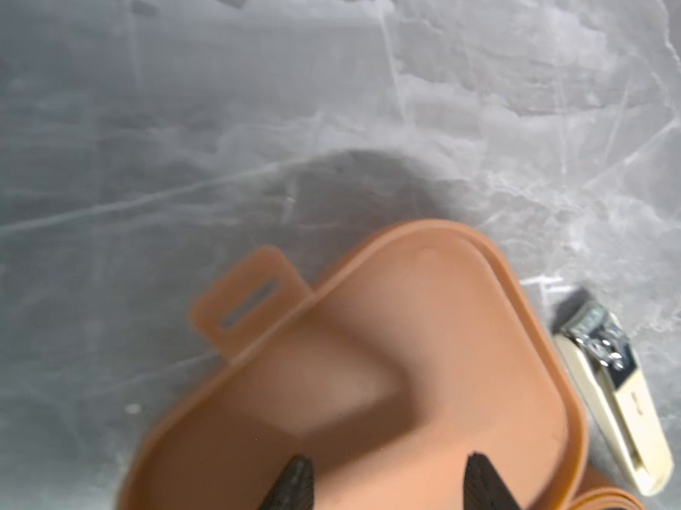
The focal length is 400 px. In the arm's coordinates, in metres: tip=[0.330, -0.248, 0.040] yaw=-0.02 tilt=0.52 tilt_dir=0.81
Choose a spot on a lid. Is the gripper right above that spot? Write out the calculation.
Lid: pixel (400, 359)
Going straight down, the gripper lands at: (369, 430)
Gap right in the picture ≈ 0.009 m
Gap up in the picture ≈ 0.019 m
Picture right, in the arm's axes = (cos(yaw), sin(yaw)) = (cos(-0.02), sin(-0.02)) = (1.000, -0.020)
Picture up, in the arm's axes = (-sin(yaw), cos(yaw)) = (0.020, 1.000)
Move = gap right * picture right + gap up * picture up = 0.009 * (1.000, -0.020) + 0.019 * (0.020, 1.000) = (0.009, 0.019) m
New position = tip + move = (0.330, -0.248) + (0.009, 0.019) = (0.339, -0.229) m
Length of the move = sqrt(0.009^2 + 0.019^2) = 0.021 m
Lined up (within 0.02 m)? 0.021 >= 0.02, so no
